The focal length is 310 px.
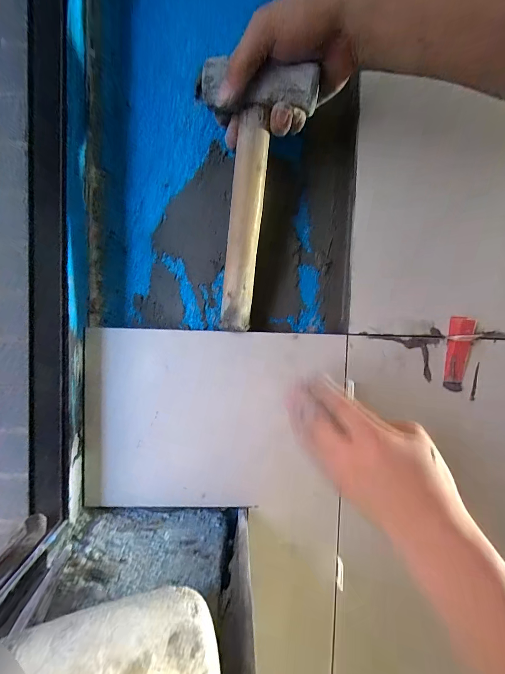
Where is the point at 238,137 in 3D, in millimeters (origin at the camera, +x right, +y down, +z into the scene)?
(-13, -189, 291)

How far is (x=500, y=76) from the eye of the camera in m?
0.258

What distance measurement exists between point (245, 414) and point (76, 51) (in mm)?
397

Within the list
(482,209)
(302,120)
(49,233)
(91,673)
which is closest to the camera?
(91,673)

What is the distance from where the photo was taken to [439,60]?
0.316 meters

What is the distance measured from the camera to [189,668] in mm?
138

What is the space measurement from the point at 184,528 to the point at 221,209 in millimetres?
345

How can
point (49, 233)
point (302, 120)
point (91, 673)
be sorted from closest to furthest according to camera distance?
point (91, 673)
point (302, 120)
point (49, 233)

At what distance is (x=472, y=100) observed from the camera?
28.8 cm

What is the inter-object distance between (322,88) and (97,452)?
16.66 inches

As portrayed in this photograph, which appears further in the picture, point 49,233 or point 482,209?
point 482,209

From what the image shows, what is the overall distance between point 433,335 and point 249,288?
8.40 inches

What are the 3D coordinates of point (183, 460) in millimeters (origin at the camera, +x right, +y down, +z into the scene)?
(-75, 134, 335)

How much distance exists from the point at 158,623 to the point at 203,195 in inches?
13.94

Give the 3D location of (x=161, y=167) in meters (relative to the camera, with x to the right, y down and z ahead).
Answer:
(-0.100, -0.186, 0.338)

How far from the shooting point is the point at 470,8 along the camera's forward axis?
0.268 meters

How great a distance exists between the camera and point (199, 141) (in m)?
0.336

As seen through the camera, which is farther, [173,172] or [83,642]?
[173,172]

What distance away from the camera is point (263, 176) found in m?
0.301

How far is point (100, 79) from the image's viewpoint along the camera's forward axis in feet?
1.048

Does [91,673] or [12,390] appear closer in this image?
[91,673]

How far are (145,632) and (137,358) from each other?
8.80 inches

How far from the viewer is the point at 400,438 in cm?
24.1
